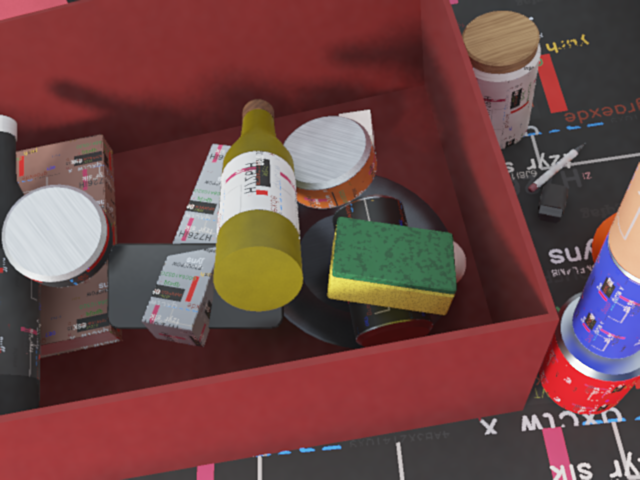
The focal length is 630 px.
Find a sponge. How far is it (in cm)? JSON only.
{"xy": [392, 266], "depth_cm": 45.3}
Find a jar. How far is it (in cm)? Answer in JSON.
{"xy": [505, 69], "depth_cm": 59.3}
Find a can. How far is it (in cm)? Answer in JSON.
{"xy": [331, 161], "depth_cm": 54.3}
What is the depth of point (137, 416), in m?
0.43
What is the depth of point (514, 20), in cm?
61.0
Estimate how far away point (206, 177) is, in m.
0.60
